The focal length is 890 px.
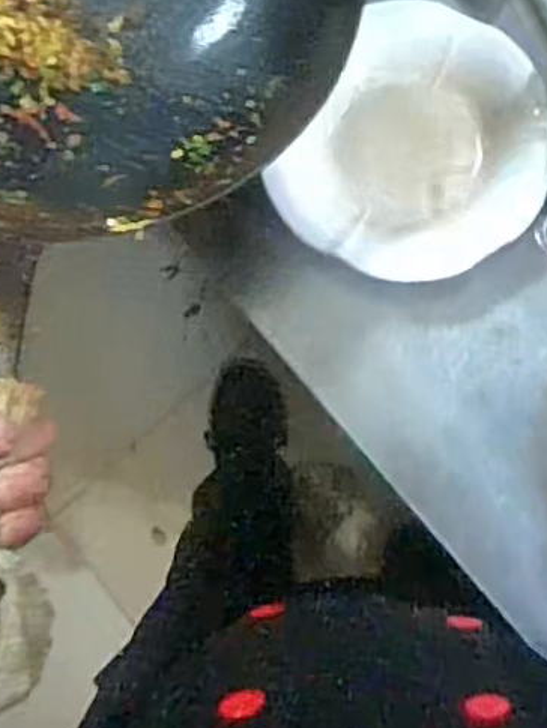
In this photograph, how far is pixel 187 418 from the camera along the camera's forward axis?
141.2cm

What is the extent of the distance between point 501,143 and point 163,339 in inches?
33.57

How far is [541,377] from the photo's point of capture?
25.52 inches

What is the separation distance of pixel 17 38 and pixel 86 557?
3.253 feet

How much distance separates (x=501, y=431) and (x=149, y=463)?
87.0 centimetres

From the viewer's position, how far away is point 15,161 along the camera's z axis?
540 mm

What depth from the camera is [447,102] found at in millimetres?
659

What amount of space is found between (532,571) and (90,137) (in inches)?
16.04

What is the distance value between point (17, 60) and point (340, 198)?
0.246 meters

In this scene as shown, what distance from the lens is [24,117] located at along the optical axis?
0.557 meters

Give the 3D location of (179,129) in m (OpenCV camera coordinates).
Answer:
(-0.062, -0.153, 0.567)

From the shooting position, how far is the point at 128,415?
143.1 cm

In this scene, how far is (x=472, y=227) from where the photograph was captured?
625 millimetres

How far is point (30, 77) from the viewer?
565 mm

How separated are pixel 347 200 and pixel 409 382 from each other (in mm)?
139

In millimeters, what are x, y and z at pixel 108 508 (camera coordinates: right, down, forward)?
(-243, 201, 1435)

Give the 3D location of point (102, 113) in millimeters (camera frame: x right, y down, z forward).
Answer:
(-113, -166, 574)

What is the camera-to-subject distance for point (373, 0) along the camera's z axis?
0.687 meters
